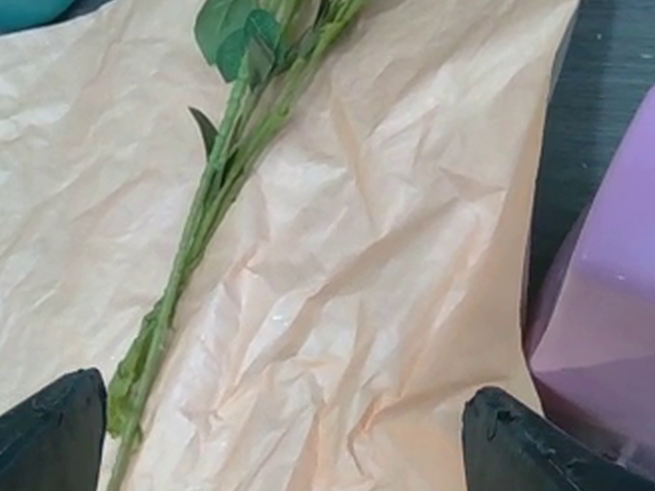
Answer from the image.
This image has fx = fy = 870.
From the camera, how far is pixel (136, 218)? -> It's 43.9cm away.
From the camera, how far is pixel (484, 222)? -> It's 33.9cm away.
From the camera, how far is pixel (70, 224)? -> It's 45.4cm away.
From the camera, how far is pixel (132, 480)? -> It's 39.7cm away.
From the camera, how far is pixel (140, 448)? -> It's 39.9cm away.
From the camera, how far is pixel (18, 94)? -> It's 47.9cm away.
